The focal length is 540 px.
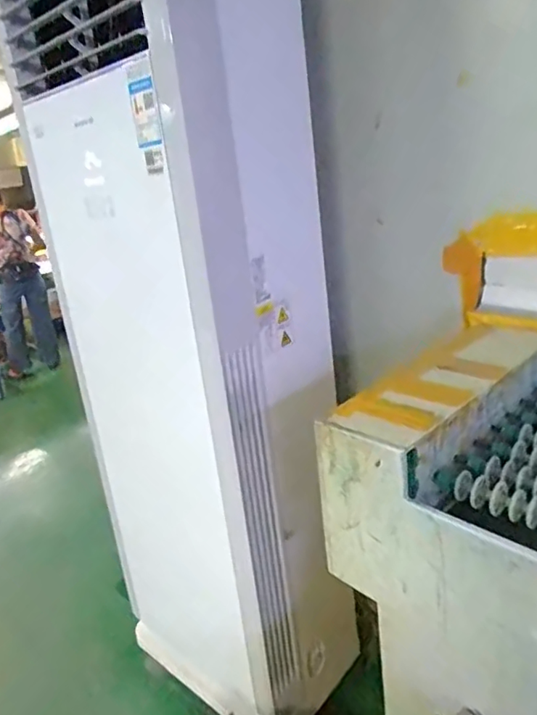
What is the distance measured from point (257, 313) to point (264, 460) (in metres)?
0.352

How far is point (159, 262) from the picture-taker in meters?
1.355

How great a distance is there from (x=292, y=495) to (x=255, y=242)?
652 mm

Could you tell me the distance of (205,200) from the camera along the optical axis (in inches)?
41.90

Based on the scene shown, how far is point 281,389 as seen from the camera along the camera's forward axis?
1.275 metres

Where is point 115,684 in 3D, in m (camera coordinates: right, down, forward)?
(-0.486, 1.015, 1.705)

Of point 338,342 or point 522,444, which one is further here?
point 338,342

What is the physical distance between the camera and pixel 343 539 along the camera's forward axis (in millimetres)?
867

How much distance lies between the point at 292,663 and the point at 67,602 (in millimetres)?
1025

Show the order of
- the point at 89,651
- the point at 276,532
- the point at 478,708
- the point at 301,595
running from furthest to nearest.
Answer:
the point at 89,651 > the point at 301,595 > the point at 276,532 > the point at 478,708

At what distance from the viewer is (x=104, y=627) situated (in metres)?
1.918

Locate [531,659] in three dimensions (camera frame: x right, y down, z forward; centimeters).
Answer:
(30.3, 35.2, 68.6)

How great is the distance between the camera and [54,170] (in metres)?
1.370

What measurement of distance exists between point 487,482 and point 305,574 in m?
0.824

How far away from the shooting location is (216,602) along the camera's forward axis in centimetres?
180.3

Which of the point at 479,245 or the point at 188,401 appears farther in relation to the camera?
the point at 188,401

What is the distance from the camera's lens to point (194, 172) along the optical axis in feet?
3.412

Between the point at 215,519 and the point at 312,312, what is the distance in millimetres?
919

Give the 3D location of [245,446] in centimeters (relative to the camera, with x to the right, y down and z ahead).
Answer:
(-5.7, 19.5, 121.4)

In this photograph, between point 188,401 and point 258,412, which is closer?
point 258,412

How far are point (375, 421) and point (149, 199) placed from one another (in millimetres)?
713

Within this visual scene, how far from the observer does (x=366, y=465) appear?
2.559 feet

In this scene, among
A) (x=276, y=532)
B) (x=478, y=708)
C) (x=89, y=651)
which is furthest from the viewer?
(x=89, y=651)
